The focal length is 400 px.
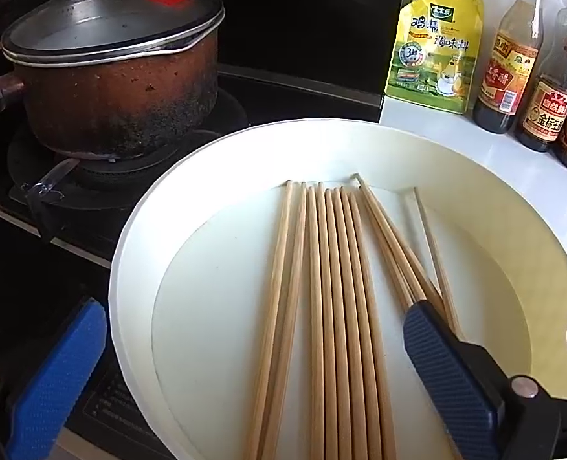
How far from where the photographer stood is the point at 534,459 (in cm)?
5.0

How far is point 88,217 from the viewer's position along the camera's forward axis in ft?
0.91

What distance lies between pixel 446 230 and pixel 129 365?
26.3cm

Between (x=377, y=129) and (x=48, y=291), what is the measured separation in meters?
0.29

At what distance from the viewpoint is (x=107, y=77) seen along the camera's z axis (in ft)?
0.76

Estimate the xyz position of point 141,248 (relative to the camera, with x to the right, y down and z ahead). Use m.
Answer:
(-0.082, 0.012, 0.220)

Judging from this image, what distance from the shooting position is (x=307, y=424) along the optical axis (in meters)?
0.20

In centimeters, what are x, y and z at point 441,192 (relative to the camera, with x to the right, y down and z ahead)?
(13.5, -3.0, 31.7)

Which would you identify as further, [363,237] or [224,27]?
[224,27]

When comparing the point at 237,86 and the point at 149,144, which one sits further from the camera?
the point at 237,86

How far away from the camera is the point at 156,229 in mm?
240

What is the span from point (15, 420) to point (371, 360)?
0.20 metres

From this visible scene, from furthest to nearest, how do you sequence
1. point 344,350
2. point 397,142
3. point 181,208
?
point 397,142, point 181,208, point 344,350

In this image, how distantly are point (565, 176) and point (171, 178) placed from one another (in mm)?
508

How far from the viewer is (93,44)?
0.22m

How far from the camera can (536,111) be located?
45.0cm

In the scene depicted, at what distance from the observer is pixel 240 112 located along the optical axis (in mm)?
375

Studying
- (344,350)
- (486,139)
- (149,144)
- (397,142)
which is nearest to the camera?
(344,350)

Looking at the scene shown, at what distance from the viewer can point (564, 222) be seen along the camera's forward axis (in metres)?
0.38

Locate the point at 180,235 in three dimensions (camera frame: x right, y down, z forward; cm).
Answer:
(-7.2, 0.5, 27.5)

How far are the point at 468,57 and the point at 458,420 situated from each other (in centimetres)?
54.3

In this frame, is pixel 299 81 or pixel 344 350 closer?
pixel 344 350

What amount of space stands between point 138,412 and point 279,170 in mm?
211
